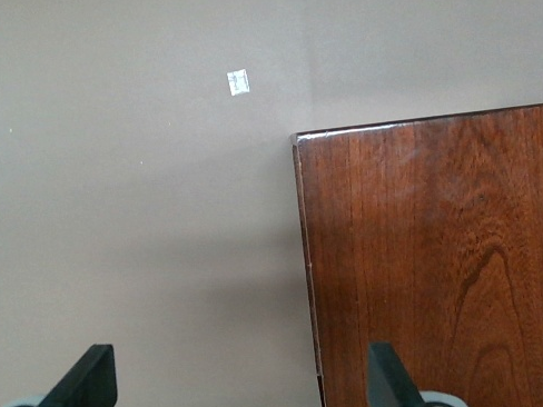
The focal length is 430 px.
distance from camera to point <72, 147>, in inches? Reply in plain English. The range from the camera to point <72, 147> is 22.1 in.
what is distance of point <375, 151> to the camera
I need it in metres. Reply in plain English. Point <375, 151> appears at a camera distance of 0.355 m.
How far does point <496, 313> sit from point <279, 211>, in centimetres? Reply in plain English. The straight-line distance between point <279, 211> and point <496, 313> is 28.1 cm.
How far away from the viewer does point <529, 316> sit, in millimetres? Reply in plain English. The camera is separated from point <529, 316> by 377 mm.
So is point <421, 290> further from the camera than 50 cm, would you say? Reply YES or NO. NO
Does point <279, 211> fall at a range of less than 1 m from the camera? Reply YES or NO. YES
